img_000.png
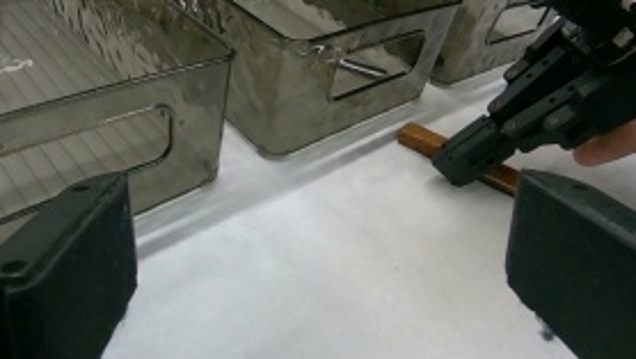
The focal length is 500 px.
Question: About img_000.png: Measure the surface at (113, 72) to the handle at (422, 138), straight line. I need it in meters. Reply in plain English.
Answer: I get 0.204 metres.

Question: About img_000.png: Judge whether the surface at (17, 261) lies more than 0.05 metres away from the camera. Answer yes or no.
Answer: yes

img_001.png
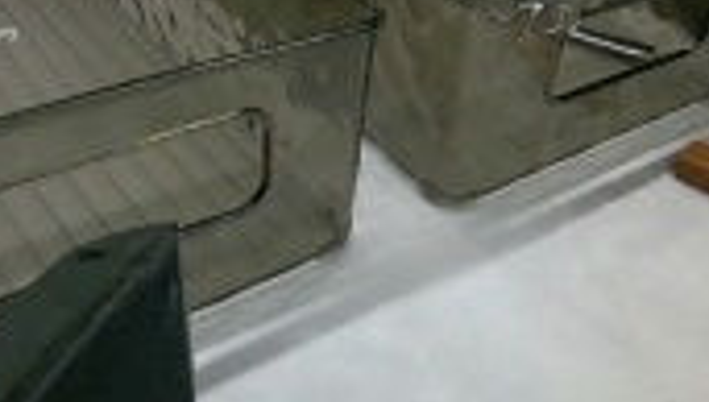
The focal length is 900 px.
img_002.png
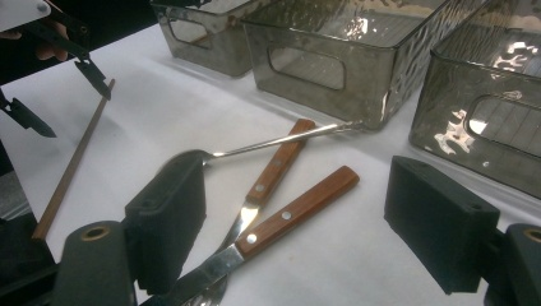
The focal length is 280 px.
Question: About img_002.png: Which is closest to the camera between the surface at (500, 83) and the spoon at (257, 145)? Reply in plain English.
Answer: Should be the surface at (500, 83).

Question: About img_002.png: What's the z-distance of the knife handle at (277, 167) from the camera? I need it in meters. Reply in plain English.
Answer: It's about 0.211 metres away.

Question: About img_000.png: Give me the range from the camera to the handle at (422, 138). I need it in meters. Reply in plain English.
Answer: The camera is 0.317 metres from the handle at (422, 138).

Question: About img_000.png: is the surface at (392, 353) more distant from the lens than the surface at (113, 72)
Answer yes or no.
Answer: no

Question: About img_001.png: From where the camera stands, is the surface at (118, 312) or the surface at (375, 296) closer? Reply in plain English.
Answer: The surface at (118, 312) is closer to the camera.

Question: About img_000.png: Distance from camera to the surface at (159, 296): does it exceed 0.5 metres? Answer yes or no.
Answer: no

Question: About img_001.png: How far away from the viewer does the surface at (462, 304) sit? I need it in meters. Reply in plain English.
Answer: Around 0.256 metres.

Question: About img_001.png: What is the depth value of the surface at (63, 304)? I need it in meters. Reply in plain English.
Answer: Roughly 0.083 metres from the viewpoint.

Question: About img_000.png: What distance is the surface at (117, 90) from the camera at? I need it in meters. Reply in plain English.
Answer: That's 0.181 metres.

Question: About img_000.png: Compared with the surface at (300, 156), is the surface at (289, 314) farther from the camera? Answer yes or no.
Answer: no

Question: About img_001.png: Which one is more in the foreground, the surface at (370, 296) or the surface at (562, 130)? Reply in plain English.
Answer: Should be the surface at (370, 296).

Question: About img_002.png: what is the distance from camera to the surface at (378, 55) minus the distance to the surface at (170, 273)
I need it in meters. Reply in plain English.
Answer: The surface at (378, 55) is farther by 0.122 metres.

